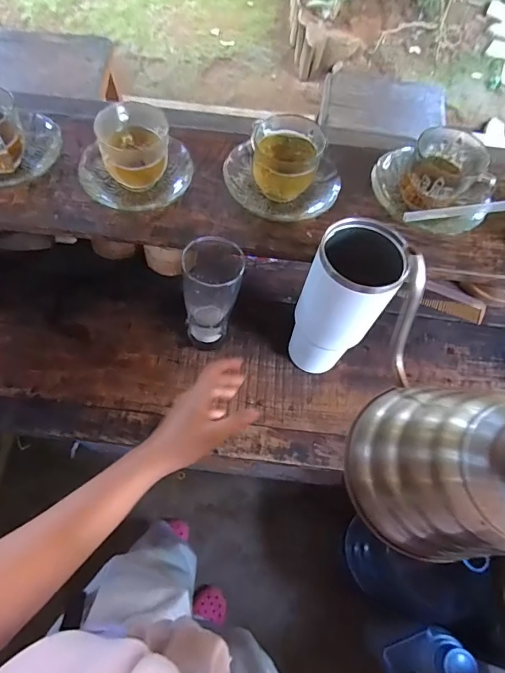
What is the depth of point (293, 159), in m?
0.47
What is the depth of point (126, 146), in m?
0.46
